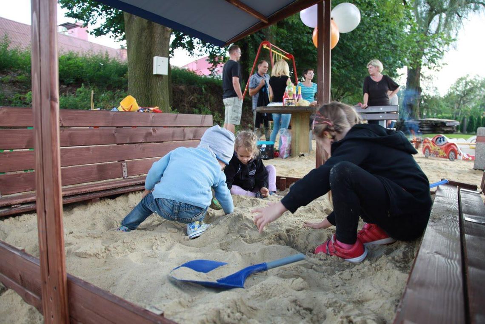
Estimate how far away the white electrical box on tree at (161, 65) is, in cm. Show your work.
Edges: (160, 56), (160, 75)
Actual span: about 30.7 cm
Span in the image = 75 - 56 = 19 px
Focal length: about 360 px
Depth = focal length * actual span / span in the image = 360 * 30.7 / 19 = 581.7 cm
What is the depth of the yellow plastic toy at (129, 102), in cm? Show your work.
Edges: (117, 107), (139, 107)
Actual span: about 27.1 cm
Span in the image = 139 - 117 = 22 px
Depth = focal length * actual span / span in the image = 360 * 27.1 / 22 = 443.5 cm
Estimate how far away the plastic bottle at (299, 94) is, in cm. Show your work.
Edges: (298, 85), (299, 101)
Actual span: about 28.1 cm
Span in the image = sqrt((299 - 298)^2 + (101 - 85)^2) = 16 px
Depth = focal length * actual span / span in the image = 360 * 28.1 / 16 = 632.2 cm
